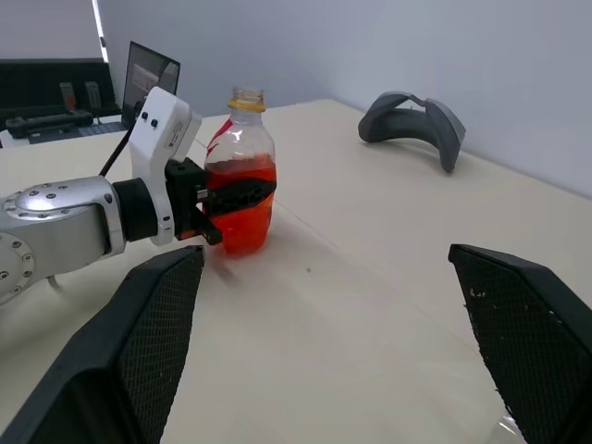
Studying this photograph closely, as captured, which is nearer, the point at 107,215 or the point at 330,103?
the point at 107,215

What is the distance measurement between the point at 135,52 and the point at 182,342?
106.7 centimetres

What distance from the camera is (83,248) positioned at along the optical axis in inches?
9.77

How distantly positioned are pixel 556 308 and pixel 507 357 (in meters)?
0.018

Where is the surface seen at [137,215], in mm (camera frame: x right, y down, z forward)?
(-112, -5, 267)

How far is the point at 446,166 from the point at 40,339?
0.541 meters

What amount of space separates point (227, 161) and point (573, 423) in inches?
10.61

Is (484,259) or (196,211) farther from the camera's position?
(196,211)

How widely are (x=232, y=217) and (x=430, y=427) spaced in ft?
0.707

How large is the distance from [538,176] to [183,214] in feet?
1.821

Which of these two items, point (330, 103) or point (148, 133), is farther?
point (330, 103)

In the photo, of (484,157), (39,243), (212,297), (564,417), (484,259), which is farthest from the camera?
(484,157)

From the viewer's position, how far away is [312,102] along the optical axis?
0.837 meters

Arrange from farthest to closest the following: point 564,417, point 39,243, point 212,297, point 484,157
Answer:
point 484,157 > point 212,297 > point 39,243 > point 564,417

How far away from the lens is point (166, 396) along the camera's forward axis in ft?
0.241

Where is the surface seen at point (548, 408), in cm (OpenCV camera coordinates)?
(4.6, 3.3, 6.5)

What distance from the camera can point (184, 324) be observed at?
86 millimetres

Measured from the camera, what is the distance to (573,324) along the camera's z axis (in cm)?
6.2

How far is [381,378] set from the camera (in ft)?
0.858

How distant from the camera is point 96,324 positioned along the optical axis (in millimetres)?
63

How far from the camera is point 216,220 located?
12.51 inches

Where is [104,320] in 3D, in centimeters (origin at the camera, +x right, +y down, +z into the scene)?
(-3.2, 1.7, 6.4)

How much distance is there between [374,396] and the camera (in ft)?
0.818
